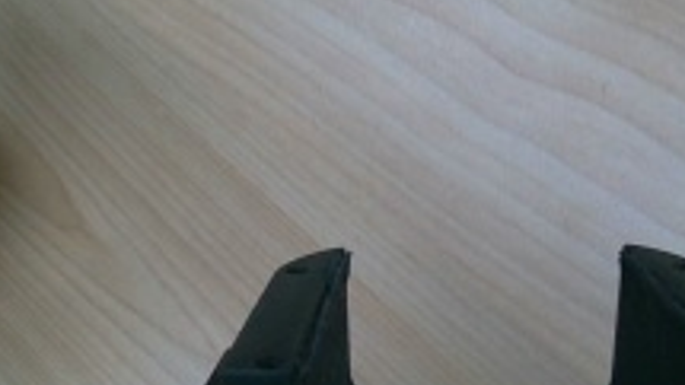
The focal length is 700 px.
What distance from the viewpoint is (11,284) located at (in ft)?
0.633

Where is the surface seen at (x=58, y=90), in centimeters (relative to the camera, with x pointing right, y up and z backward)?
(-8.0, 2.9, -21.3)

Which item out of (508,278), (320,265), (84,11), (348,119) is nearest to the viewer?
(320,265)

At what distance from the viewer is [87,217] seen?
0.644 feet

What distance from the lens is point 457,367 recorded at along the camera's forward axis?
0.544 ft

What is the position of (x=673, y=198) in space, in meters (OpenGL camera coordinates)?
(0.086, -0.001, -0.172)

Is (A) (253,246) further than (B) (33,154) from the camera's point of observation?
No

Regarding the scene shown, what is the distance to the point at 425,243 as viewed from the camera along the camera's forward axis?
17.9 centimetres

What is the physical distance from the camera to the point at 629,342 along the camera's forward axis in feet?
0.292

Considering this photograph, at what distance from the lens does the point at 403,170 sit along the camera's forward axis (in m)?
0.187

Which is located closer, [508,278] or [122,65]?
[508,278]

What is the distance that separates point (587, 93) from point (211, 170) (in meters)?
0.105

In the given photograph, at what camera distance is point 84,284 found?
0.622ft

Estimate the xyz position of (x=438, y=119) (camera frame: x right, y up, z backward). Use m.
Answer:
(0.027, 0.020, -0.191)

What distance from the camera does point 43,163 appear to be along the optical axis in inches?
8.06

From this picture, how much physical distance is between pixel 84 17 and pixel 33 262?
0.247 ft

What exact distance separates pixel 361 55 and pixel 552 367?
0.332 ft

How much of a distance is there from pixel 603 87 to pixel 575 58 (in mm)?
12

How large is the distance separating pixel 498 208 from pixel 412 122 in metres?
0.034

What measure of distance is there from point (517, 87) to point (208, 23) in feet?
0.301

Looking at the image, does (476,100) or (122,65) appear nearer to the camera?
(476,100)

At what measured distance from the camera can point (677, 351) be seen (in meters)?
0.075

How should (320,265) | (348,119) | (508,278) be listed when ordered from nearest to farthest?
(320,265) < (508,278) < (348,119)
